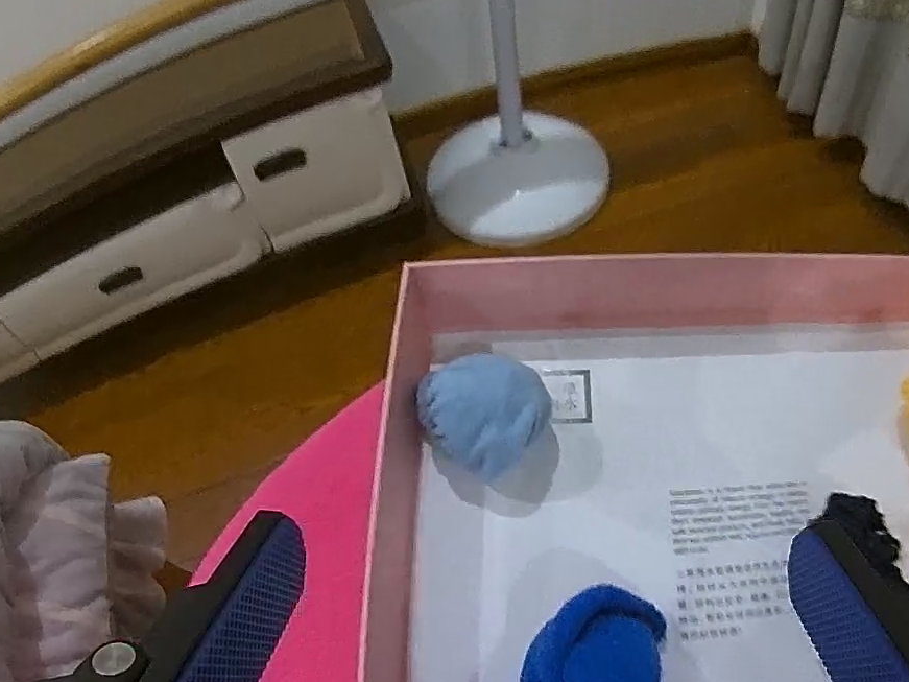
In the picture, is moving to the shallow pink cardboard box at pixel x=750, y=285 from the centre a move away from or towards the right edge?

towards

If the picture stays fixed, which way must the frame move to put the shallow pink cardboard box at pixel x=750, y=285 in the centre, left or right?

right

